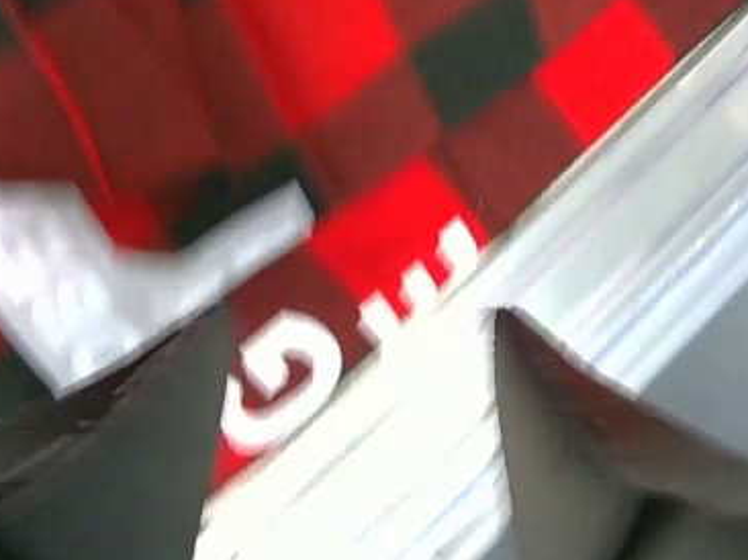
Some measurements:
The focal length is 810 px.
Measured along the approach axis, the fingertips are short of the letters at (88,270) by 25 millimeters.
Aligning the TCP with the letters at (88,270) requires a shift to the left.
